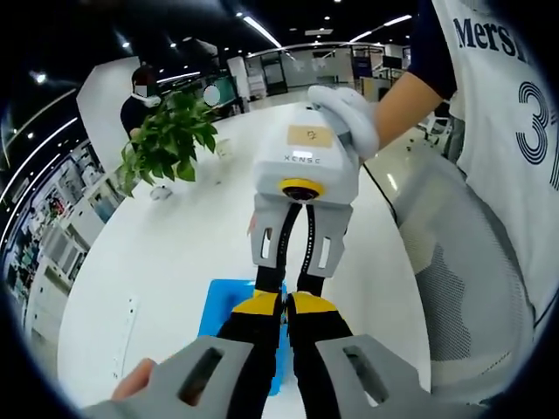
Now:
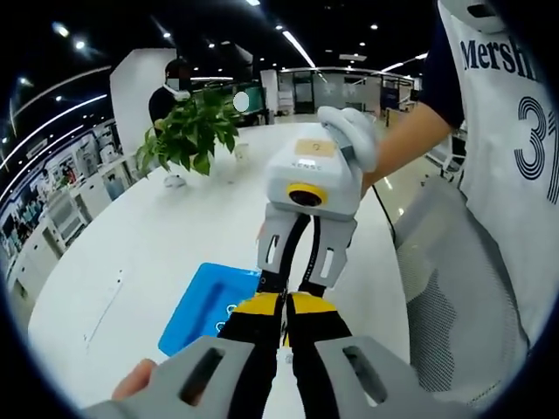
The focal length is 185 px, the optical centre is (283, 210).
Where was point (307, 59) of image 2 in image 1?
[272, 41]
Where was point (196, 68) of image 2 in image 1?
[161, 70]
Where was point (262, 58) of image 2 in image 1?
[226, 48]
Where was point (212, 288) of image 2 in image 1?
[226, 300]
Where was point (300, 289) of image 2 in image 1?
moved
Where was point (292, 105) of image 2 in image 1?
[263, 88]
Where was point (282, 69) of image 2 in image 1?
[248, 54]
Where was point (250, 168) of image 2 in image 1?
[235, 163]
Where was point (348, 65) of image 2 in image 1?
[315, 40]
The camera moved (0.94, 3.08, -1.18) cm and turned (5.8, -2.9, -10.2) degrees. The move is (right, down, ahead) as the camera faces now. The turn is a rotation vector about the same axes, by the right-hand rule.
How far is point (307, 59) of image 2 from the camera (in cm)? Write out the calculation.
Match in image 1: (272, 41)
Lens distortion: too large to triangulate
Estimated depth ≈ 453.2 cm
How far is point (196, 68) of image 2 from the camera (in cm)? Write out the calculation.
Match in image 1: (161, 70)
Lens distortion: too large to triangulate
Estimated depth ≈ 358.3 cm
